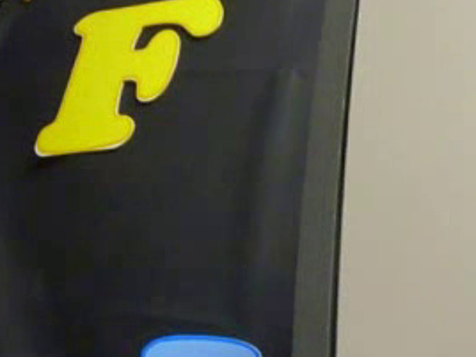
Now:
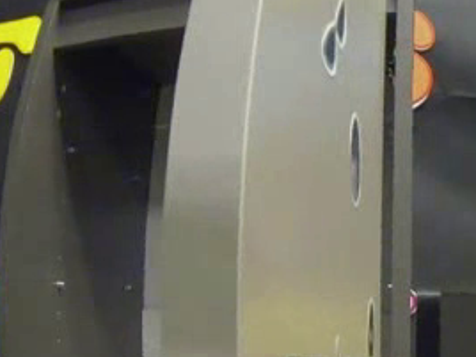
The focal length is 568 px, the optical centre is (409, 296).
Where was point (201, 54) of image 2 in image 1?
moved
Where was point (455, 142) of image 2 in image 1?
out of view
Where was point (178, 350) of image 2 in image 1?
moved
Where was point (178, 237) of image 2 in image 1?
moved
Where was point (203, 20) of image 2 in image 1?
moved
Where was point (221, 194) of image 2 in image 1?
moved
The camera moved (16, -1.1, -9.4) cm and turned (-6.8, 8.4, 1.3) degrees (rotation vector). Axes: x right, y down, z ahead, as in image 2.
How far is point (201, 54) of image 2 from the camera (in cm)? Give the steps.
Match in image 1: it moved, so can't triangulate
Depth ≈ 10.2 cm
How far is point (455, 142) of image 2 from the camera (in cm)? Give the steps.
Match in image 1: out of view, so can't triangulate
Depth ≈ 69.7 cm
